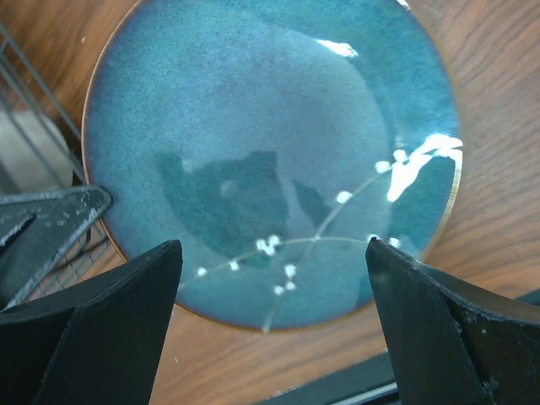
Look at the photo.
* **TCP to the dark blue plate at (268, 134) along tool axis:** 4 inches
